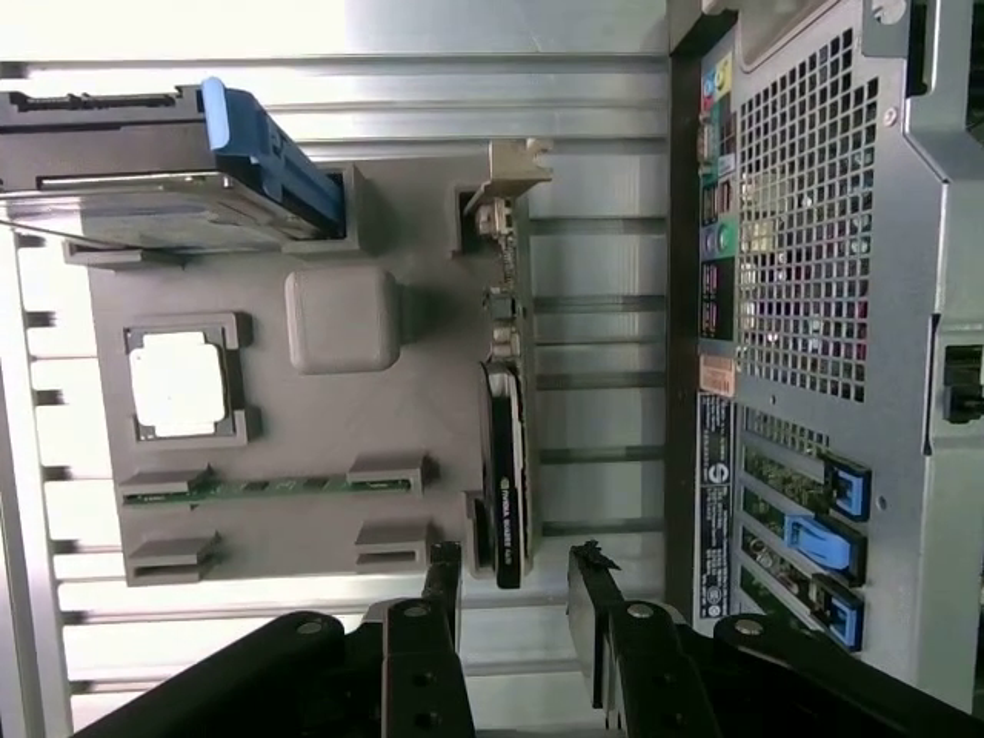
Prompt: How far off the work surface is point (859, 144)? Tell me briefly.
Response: Its height is 5.2 inches.

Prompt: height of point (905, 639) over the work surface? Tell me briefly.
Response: Its height is 6.5 inches.

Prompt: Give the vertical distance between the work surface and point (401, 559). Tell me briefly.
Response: Its height is 1.1 inches.

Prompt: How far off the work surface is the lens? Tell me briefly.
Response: It's 12.3 inches up.

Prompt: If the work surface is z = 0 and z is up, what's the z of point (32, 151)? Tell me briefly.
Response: It's 6.2 inches up.

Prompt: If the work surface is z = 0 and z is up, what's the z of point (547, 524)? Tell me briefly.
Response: Its height is 0.0 inches.

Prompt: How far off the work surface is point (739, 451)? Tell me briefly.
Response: Its height is 0.8 inches.

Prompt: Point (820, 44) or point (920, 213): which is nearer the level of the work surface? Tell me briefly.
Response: It's point (820, 44).

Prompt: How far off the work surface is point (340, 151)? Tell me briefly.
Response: Its height is 0.0 inches.

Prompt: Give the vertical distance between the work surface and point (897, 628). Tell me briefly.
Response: It's 6.4 inches up.

